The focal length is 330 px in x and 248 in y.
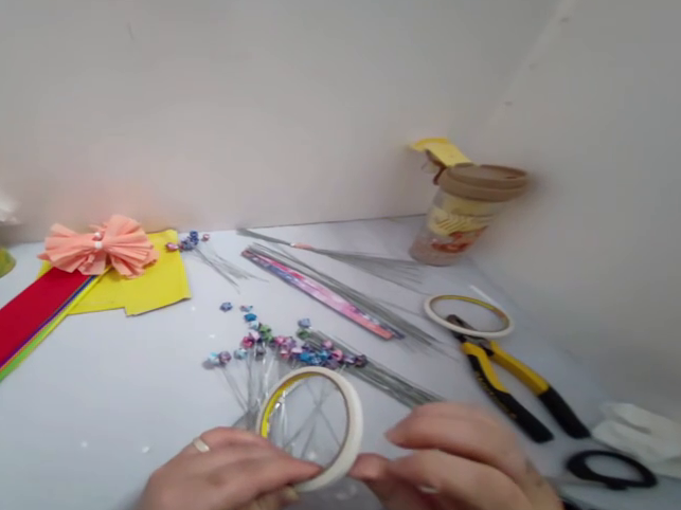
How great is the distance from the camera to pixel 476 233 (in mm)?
509

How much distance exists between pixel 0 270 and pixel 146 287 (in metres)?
0.233

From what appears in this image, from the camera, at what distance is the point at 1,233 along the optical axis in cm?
37.4

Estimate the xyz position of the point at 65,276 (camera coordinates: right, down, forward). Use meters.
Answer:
(-0.373, 0.041, 0.370)

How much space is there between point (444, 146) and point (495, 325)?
1.026 ft

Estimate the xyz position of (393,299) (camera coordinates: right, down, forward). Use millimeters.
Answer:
(61, 76, 472)

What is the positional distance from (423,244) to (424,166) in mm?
148

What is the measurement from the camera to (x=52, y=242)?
34.1 centimetres

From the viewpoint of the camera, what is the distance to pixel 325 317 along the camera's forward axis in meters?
0.416

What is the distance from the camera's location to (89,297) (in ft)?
1.179

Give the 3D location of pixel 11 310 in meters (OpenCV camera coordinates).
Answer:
(-0.395, 0.093, 0.309)

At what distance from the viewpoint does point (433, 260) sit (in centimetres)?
54.9

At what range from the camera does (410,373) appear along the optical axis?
385 millimetres

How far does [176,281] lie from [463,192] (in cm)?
38.7

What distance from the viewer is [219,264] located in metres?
0.466

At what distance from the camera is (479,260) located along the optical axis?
560 millimetres

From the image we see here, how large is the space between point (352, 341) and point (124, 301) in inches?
11.30
